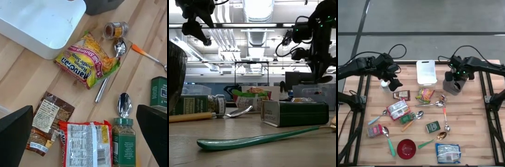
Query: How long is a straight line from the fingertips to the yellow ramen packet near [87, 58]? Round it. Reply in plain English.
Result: About 22 centimetres from the yellow ramen packet near [87, 58].
